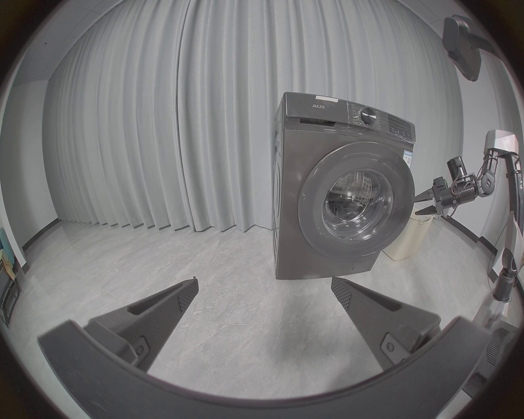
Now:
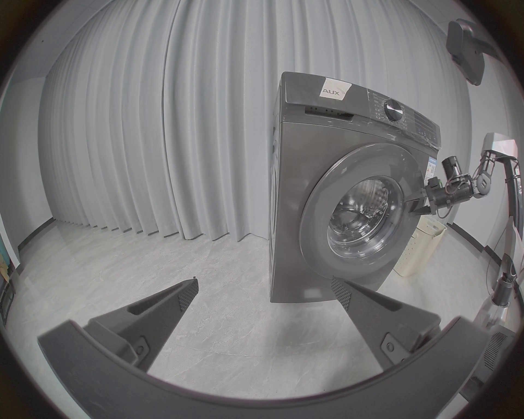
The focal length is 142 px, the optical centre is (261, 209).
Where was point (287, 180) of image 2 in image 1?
[288, 171]
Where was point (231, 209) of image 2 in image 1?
[238, 202]
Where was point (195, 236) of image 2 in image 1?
[205, 228]
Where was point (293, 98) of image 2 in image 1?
[291, 112]
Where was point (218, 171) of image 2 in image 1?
[226, 169]
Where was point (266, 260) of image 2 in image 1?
[271, 247]
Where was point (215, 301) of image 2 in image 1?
[227, 281]
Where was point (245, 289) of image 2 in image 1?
[253, 270]
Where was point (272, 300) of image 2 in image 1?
[277, 278]
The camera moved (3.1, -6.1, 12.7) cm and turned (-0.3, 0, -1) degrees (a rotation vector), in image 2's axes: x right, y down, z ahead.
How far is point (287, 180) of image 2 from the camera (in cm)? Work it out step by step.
In image 1: (288, 171)
Lens distortion: small
Corrected for the turn = (288, 171) rotated by (0.3, 0, 1) degrees = (289, 171)
Disparity in y = 171 - 180 = -9 px, too small to triangulate
Depth ≈ 34.7 cm
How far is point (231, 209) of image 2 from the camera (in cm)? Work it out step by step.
In image 1: (238, 202)
Lens distortion: small
Corrected for the turn = (238, 202) rotated by (0.3, 0, 1) degrees = (238, 201)
Disparity in y = 201 - 209 = -8 px, too small to triangulate
Depth ≈ 93.5 cm
